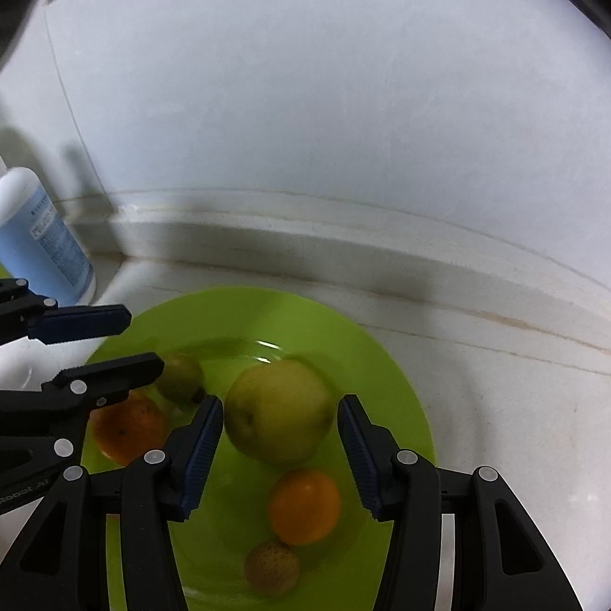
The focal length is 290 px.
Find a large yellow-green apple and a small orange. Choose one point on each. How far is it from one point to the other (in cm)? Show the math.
Large yellow-green apple: pixel (279, 408), depth ~ 11.0 cm
Small orange: pixel (305, 499), depth ~ 10.6 cm
Difference across the image ~ 4.3 cm
Depth difference = 11.0 - 10.6 = 0.4 cm
Total distance = sqrt(difference across the image**2 + depth difference**2) = sqrt(4.3**2 + 0.4**2) = 4.3 cm
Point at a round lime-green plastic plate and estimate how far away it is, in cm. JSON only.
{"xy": [232, 327], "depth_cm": 17.4}
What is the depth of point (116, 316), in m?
0.137
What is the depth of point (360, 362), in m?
0.155
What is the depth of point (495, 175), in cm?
11.2
